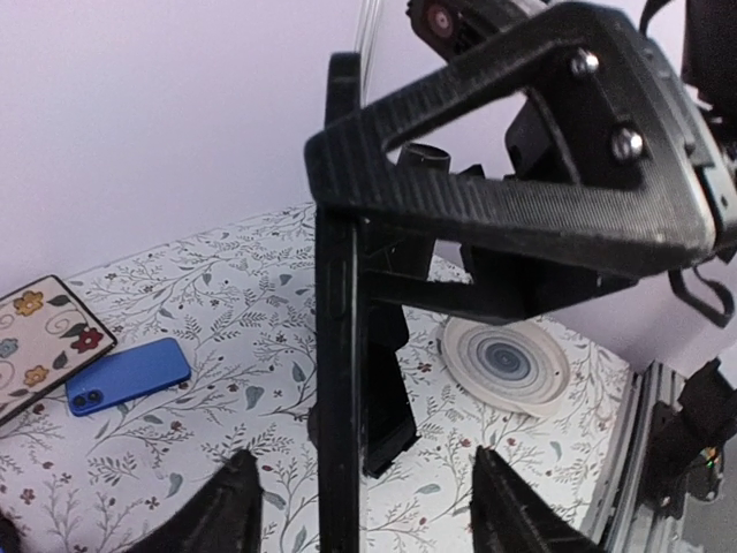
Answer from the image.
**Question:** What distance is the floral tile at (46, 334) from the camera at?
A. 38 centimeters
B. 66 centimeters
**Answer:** A. 38 centimeters

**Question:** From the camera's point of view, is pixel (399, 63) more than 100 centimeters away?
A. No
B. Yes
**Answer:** A. No

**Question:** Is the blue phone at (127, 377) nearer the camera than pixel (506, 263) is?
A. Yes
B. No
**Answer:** B. No

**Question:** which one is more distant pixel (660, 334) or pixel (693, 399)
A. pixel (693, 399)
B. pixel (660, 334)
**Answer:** B. pixel (660, 334)

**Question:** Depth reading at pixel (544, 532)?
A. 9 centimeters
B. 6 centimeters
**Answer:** B. 6 centimeters

